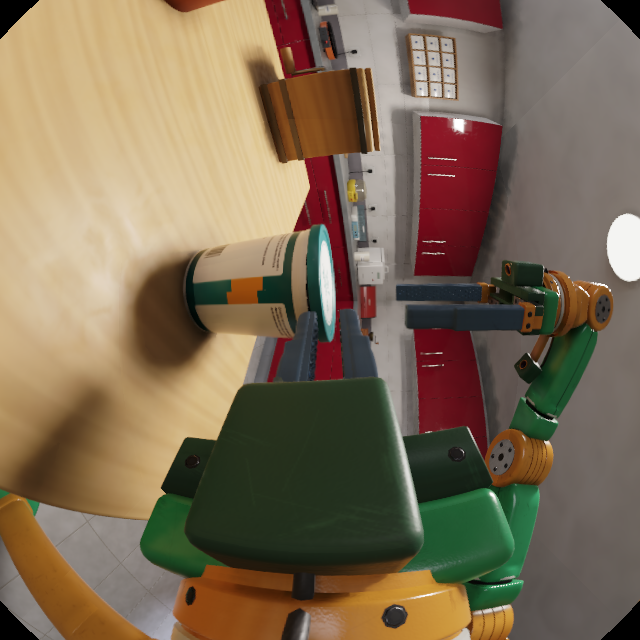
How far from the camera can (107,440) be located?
0.12 meters

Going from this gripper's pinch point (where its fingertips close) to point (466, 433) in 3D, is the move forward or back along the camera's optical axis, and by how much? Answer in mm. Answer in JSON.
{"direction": "back", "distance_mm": 114}

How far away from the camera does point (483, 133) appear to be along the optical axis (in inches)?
49.65

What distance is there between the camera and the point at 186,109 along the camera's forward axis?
0.18 m

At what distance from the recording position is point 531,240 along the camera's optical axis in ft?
4.60

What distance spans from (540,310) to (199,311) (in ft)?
0.97

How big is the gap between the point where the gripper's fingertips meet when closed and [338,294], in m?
2.38

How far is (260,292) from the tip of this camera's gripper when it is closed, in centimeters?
6.4

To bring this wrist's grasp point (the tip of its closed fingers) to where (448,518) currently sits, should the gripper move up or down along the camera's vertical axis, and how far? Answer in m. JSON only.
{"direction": "down", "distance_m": 0.038}

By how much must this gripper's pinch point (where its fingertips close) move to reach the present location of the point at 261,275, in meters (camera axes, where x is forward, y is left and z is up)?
(0.028, 0.052, 0.036)

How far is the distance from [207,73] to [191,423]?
412mm

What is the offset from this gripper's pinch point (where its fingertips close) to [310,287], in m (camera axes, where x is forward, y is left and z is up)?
(0.017, 0.012, 0.025)

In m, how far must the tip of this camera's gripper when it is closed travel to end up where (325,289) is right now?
0.06

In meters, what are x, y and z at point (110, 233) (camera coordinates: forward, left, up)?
(0.134, 0.151, 0.062)

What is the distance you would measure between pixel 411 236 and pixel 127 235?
2742 millimetres

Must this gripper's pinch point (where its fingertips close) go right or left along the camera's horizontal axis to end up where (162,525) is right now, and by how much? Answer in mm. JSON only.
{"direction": "left", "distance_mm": 40}

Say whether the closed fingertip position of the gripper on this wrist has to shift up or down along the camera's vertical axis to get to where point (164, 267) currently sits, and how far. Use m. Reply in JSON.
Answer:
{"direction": "up", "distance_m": 0.048}

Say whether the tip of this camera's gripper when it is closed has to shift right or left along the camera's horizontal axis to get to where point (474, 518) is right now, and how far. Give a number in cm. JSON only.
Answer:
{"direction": "right", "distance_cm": 2.5}

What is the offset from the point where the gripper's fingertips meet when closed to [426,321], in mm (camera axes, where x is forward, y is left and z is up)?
(9, -73, 0)

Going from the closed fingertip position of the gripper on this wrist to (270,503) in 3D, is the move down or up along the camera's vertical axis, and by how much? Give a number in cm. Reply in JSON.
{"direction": "down", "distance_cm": 2.2}
